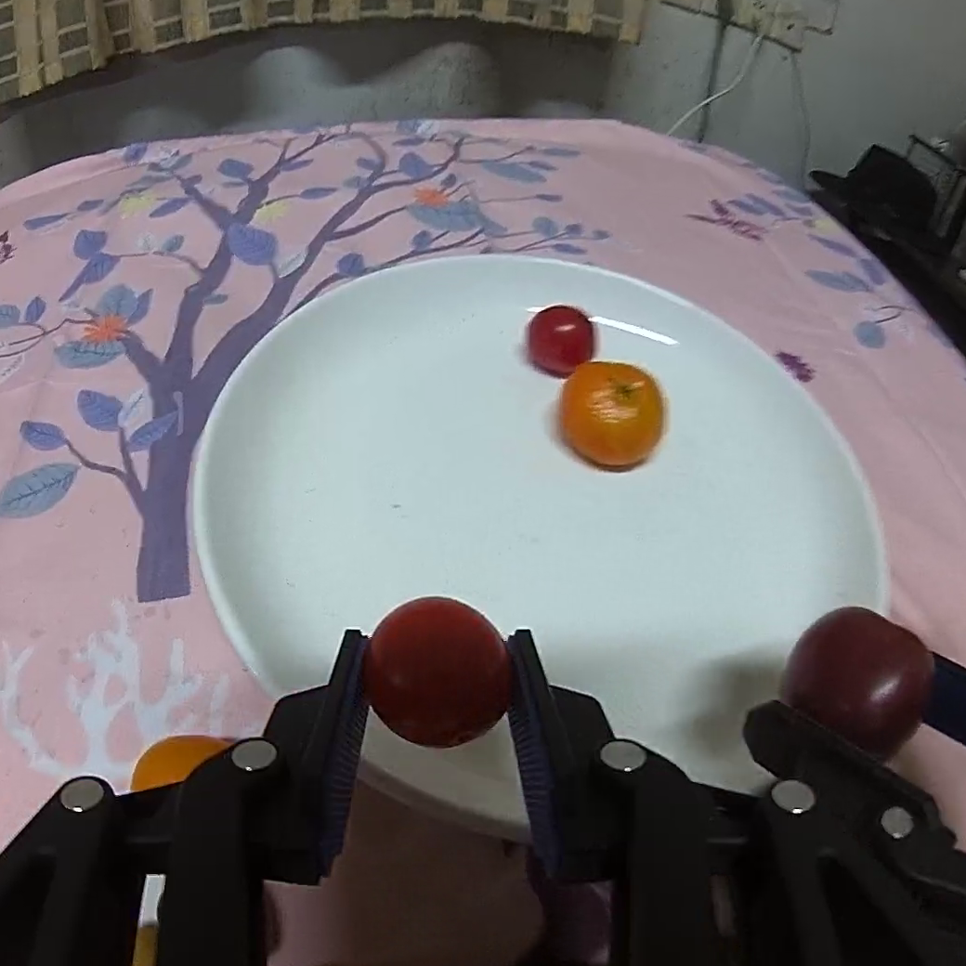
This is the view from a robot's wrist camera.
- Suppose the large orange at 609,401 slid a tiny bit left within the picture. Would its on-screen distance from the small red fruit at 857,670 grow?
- yes
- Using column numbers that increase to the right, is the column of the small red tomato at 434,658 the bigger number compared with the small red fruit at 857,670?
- no
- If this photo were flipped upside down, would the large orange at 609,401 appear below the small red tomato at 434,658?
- yes
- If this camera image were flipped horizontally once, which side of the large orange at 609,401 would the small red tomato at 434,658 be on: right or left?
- right
